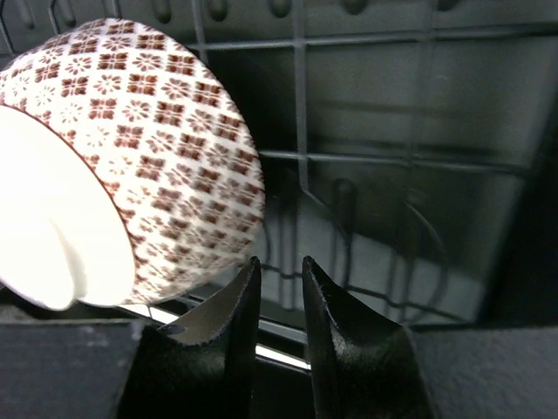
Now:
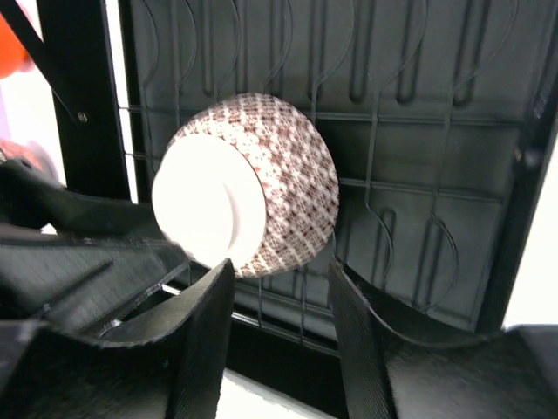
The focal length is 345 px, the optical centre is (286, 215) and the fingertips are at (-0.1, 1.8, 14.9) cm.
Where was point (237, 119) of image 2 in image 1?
[54, 72]
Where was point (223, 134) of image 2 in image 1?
[26, 104]
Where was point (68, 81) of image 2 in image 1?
out of view
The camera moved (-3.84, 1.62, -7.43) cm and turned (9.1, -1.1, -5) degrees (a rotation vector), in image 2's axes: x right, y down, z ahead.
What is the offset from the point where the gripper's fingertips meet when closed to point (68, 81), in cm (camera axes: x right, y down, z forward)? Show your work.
Same point in image 1: out of view, so can't triangulate
Depth by eye ~ 23.2 cm
Right of the camera ~ -14.9 cm
Down from the camera ~ -9.1 cm
From the fingertips = (right, down, depth) - fingertips = (-14.9, -9.1, 23.2) - (-0.1, 1.8, 14.9) = (-14.8, -10.9, 8.3) cm
Between the fingers? no
